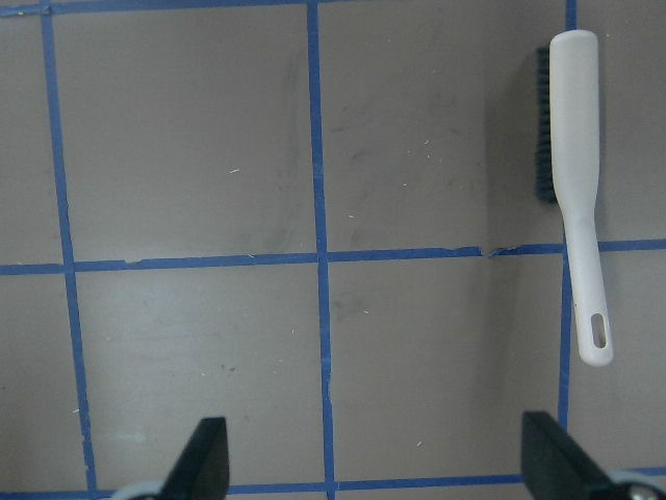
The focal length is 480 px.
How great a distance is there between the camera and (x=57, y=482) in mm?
496

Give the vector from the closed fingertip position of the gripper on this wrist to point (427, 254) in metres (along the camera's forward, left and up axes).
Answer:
(0.304, -0.077, 0.055)

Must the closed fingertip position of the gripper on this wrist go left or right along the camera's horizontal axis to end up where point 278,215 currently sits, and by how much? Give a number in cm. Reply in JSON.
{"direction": "left", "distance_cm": 6.5}

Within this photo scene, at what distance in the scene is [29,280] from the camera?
46.6cm

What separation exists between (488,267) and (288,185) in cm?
20.7

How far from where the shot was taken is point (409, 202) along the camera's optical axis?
45.8 centimetres

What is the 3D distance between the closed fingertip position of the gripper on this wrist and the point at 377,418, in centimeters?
34.6

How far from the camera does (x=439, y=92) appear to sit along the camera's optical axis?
0.444 metres

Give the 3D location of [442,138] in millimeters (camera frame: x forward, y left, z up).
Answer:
(450, -101, 106)

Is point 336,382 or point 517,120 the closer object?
point 517,120

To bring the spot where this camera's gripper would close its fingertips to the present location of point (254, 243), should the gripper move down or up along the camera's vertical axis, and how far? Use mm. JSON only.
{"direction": "up", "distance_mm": 66}

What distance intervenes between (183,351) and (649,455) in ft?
1.597

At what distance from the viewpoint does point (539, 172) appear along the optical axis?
454 millimetres

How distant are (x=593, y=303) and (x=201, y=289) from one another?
0.347 metres

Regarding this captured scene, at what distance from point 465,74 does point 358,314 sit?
245 millimetres

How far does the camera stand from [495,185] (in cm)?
45.6

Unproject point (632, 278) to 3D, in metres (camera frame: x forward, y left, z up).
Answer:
(0.468, -0.290, -0.026)

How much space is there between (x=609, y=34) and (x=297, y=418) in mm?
467

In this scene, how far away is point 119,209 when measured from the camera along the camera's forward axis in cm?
45.7

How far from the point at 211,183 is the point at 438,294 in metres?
0.241

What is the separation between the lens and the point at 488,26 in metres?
0.436

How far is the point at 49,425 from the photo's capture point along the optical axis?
487 millimetres

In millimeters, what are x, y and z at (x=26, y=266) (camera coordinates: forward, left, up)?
(464, 296, -14)

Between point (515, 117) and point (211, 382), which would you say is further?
point (211, 382)

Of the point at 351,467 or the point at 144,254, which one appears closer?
the point at 144,254
